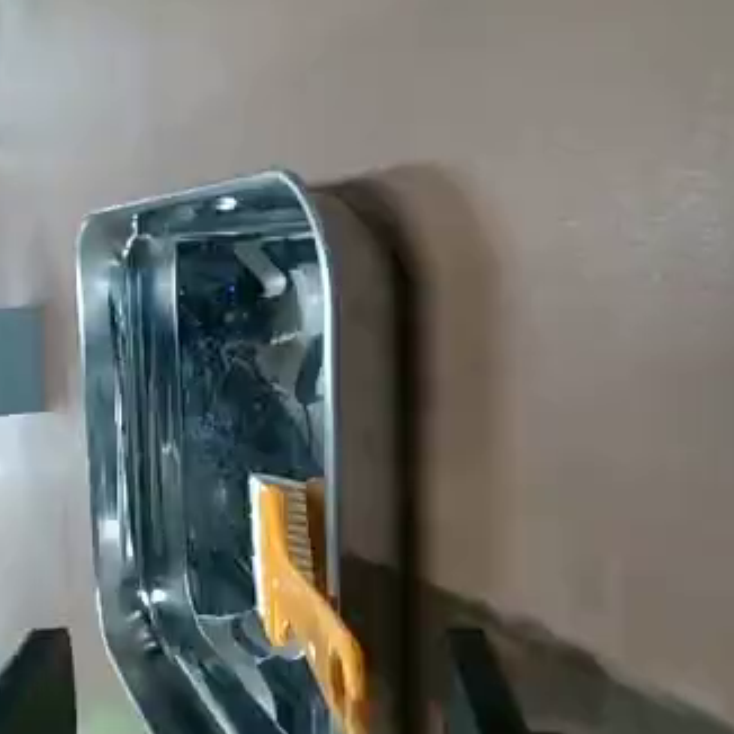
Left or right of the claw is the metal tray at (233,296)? Left
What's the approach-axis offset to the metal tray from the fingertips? Roughly 5.4 inches
